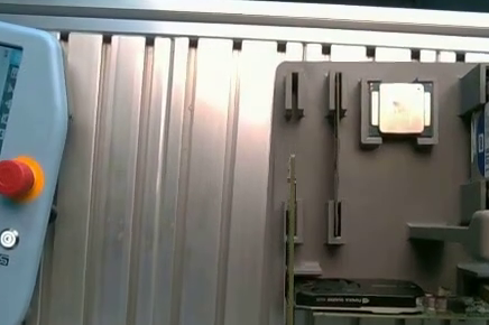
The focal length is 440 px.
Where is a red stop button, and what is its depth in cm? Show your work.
Position in the image: (11, 177)
Edges: (12, 160), (12, 198)
Size in pixels = 198 - 160 = 38 px
Actual size ≈ 2.9 cm
Distance = focal length × actual size / size in pixels = 440 × 2.9 / 38 = 33.6 cm
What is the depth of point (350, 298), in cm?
30.8
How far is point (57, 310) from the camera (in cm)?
39.2
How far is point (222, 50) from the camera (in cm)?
39.6
